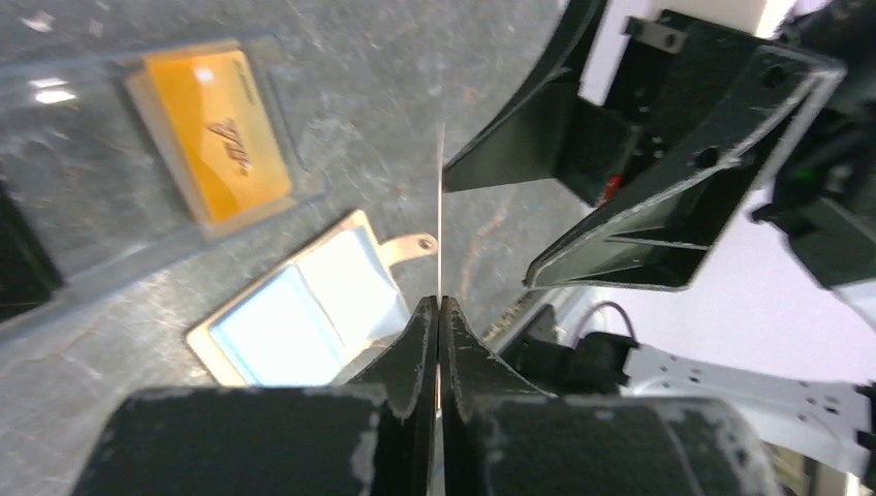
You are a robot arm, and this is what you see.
The real width of the orange-yellow credit card is roughly 5.4 cm.
The scene depth at the orange-yellow credit card is 24.1 cm.
The longest visible dimension of the orange-yellow credit card is 8.8 cm.
